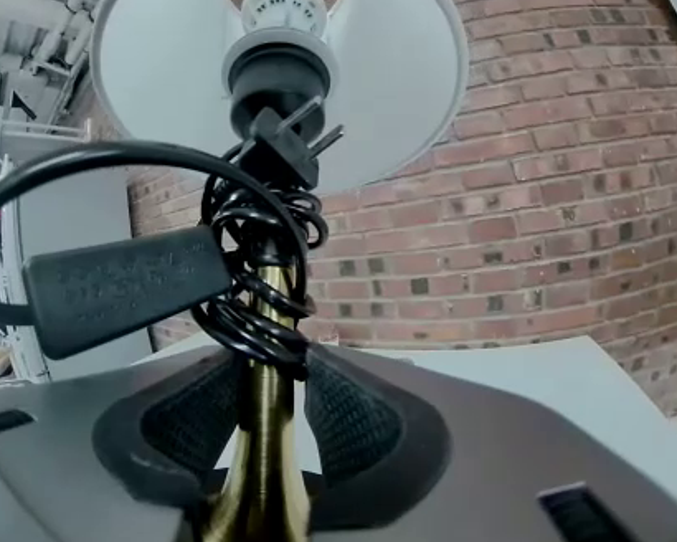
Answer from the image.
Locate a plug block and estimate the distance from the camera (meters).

(129,283), 0.049 m

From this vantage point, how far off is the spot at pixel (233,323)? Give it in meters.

0.094 m

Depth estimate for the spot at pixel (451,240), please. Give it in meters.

0.591 m

